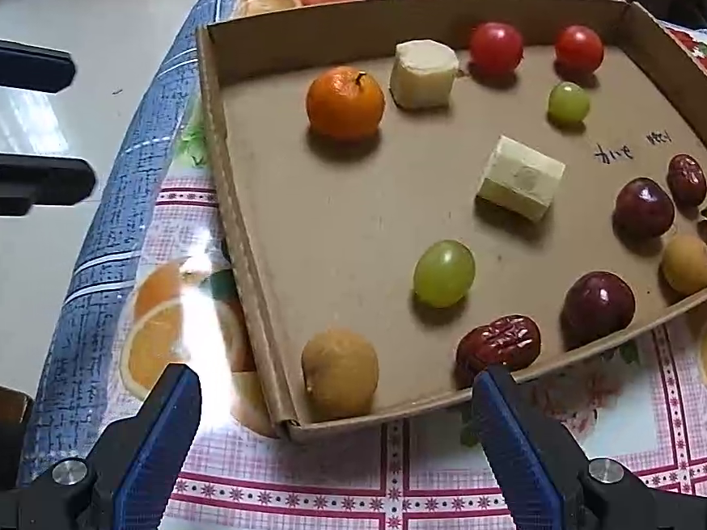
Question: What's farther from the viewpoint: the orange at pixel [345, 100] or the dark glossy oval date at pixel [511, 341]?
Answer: the orange

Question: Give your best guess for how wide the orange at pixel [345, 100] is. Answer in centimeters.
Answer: about 3.5 cm

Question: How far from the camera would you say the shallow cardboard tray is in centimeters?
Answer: about 20.5 cm

